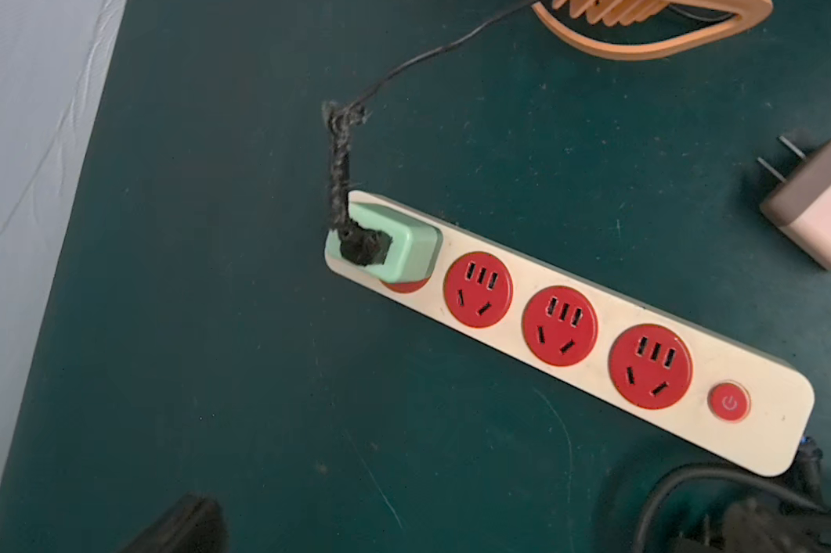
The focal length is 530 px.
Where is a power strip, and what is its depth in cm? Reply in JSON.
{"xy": [683, 378], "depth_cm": 23.7}
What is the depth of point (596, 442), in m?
0.275
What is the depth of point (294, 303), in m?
0.331
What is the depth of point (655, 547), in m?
0.263
